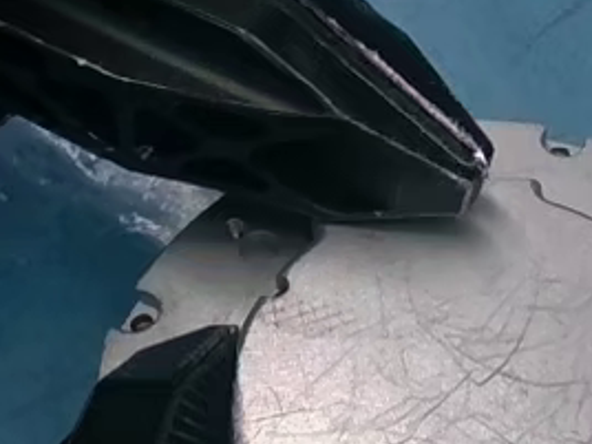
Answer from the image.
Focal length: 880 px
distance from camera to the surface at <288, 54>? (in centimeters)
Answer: Approx. 9.3 cm.
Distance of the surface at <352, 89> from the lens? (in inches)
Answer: Approx. 3.8 in.
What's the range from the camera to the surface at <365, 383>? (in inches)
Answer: Approx. 3.7 in.
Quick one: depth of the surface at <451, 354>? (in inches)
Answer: Approx. 3.7 in.
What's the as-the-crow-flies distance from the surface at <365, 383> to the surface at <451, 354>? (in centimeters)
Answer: Approx. 1.0 cm.
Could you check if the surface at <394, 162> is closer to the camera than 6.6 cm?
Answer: No.
